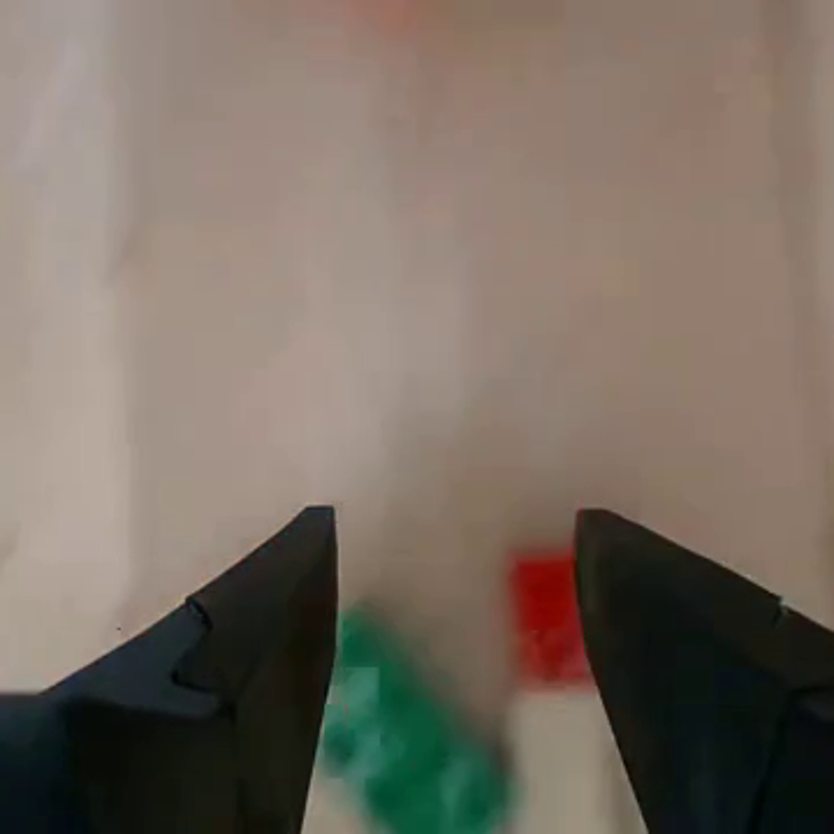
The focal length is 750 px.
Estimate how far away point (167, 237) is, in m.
0.209
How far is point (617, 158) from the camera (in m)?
0.206
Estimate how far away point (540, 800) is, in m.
0.184
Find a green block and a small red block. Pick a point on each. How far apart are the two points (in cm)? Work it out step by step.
Green block: pixel (392, 730), depth ≈ 18.1 cm
Small red block: pixel (547, 624), depth ≈ 18.6 cm
Difference across the image ≈ 4.6 cm
Depth difference = 18.6 - 18.1 = 0.5 cm
Total distance = √(difference across the image² + depth difference²) = √(4.6² + 0.5²) = 4.6 cm
